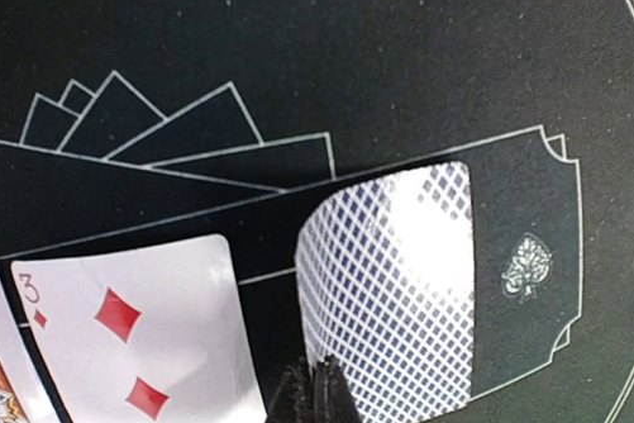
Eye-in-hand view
Distance between end-effector fingertips and the face-up white card at x=139, y=329 in cm? approx. 4.5 cm
